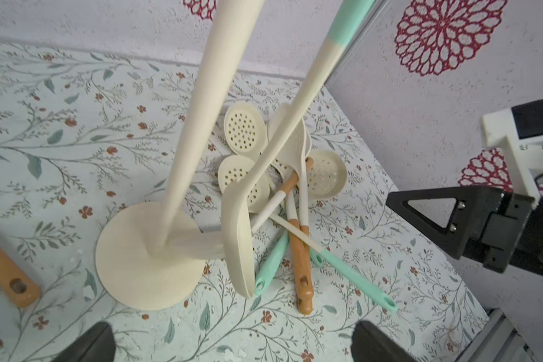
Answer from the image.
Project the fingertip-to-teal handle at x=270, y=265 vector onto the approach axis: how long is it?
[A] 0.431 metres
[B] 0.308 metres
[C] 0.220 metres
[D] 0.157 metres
[C] 0.220 metres
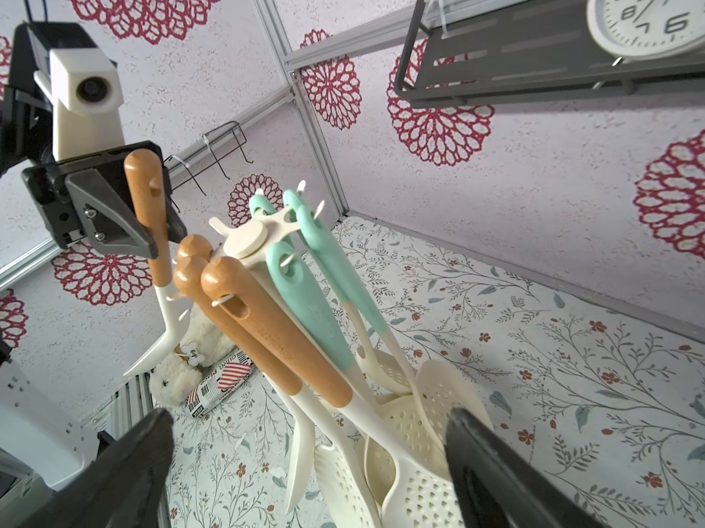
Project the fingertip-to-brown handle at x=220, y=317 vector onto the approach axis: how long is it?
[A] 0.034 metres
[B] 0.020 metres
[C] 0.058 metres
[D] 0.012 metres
[C] 0.058 metres
